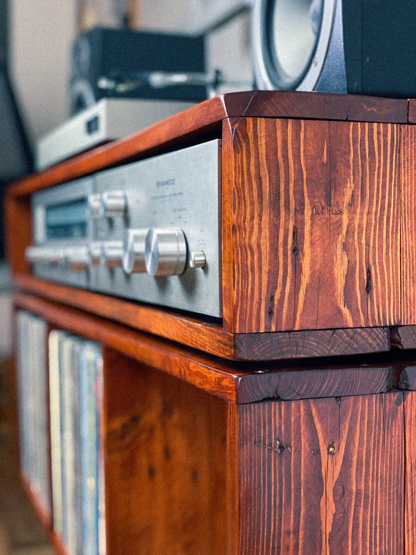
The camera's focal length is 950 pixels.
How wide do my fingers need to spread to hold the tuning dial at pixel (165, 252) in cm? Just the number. 4.0
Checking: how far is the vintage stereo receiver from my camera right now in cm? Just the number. 101.0
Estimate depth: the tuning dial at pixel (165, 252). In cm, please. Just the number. 93.0
